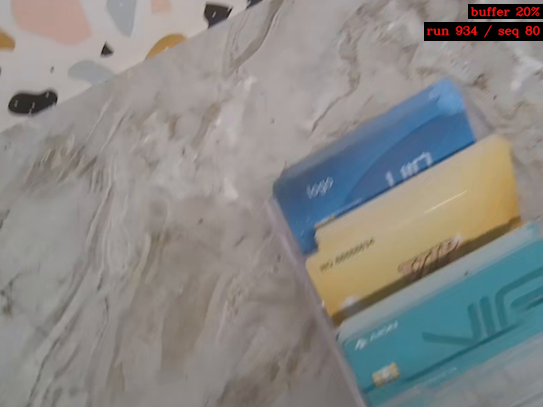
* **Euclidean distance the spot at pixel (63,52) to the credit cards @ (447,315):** 16 inches
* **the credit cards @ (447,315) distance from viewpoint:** 7 inches
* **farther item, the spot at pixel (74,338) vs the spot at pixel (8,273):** The spot at pixel (8,273)
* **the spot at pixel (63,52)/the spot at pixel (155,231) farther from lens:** The spot at pixel (63,52)
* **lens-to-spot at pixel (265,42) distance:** 15 inches
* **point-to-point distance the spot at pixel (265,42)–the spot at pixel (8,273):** 10 inches
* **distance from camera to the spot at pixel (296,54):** 15 inches
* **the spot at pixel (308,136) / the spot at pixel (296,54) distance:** 3 inches
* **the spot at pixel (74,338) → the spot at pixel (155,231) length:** 3 inches
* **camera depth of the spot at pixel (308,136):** 13 inches
